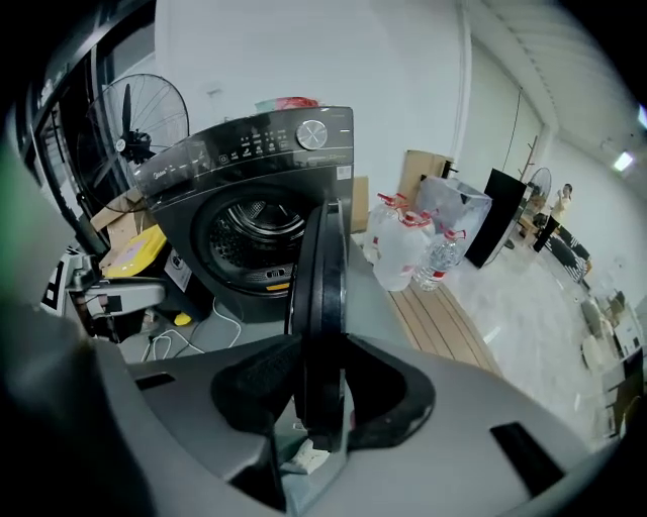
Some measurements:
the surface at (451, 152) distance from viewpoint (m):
1.03
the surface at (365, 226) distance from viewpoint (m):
1.35
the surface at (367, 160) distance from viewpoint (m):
1.01
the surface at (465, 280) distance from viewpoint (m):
1.16
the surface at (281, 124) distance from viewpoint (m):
0.25
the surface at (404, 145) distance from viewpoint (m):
0.96
